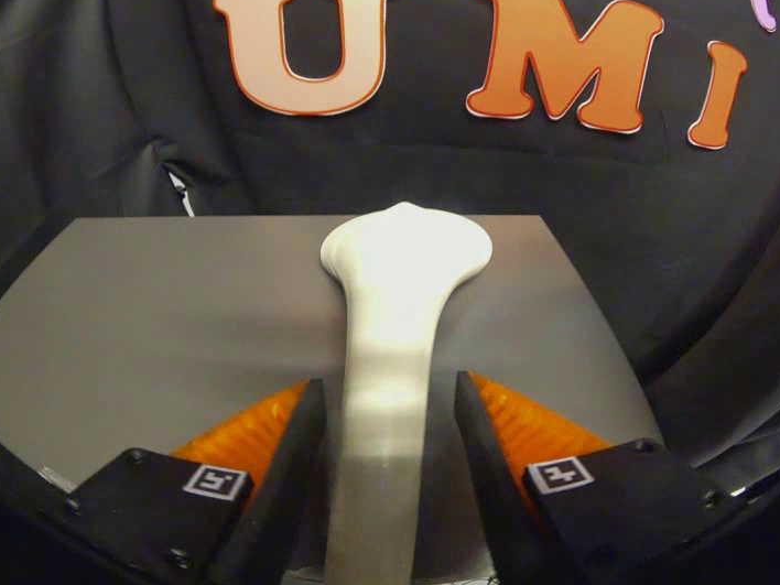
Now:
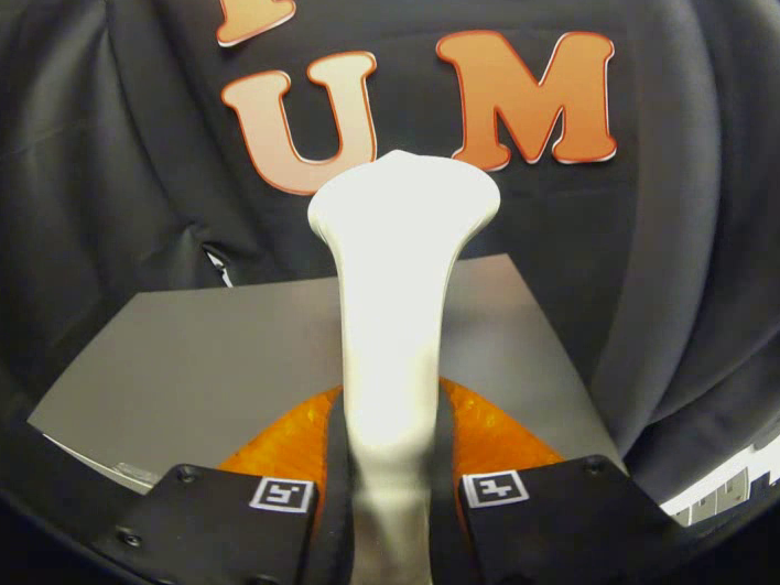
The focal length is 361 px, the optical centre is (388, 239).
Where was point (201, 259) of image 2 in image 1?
[160, 179]
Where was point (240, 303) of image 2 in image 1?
[201, 234]
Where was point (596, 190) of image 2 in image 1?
[614, 161]
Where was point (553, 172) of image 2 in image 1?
[573, 133]
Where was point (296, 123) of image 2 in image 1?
[295, 36]
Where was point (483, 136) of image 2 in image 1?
[508, 80]
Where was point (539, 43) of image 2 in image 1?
[589, 1]
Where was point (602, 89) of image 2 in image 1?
[643, 62]
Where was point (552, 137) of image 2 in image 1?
[580, 97]
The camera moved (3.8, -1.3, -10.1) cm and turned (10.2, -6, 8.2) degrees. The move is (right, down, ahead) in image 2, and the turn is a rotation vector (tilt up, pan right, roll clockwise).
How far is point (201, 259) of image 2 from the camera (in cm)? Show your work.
Match in image 1: (160, 179)
Lens distortion: too large to triangulate
Depth by eye ≈ 99.2 cm
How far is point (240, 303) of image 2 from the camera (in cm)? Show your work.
Match in image 1: (201, 234)
Lens distortion: too large to triangulate
Depth by eye ≈ 41.0 cm
